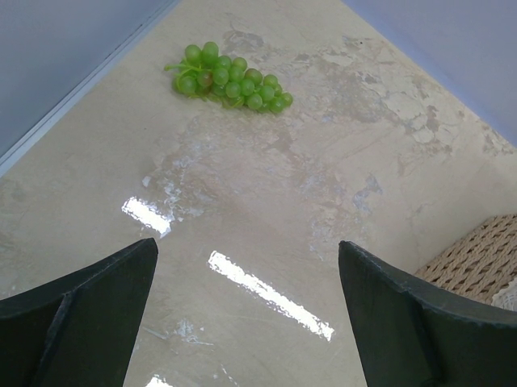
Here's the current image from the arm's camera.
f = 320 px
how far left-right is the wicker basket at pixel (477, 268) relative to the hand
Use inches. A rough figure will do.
I'd say 10 inches right.

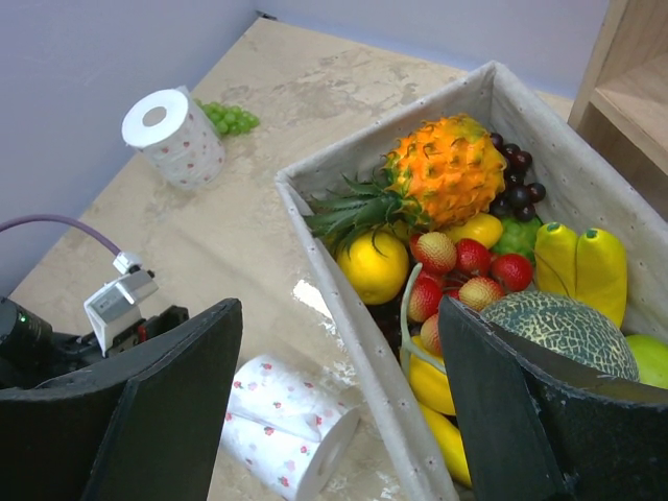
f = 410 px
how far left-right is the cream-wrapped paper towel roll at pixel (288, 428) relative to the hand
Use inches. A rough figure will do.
I'd say 2 inches left.

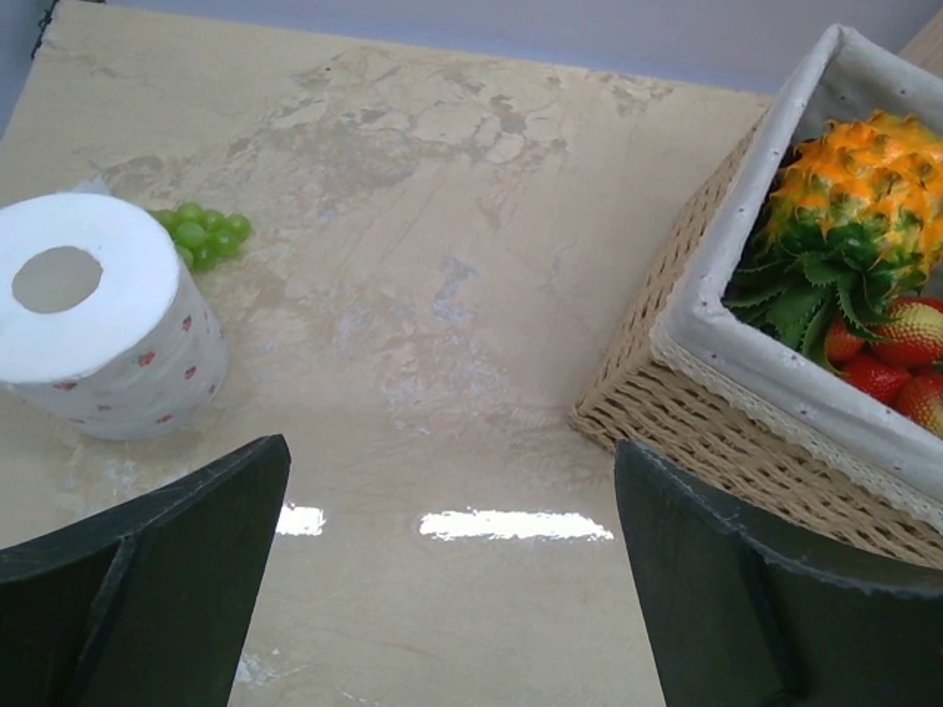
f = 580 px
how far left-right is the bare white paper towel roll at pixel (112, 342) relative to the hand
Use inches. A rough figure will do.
I'd say 7 inches left.

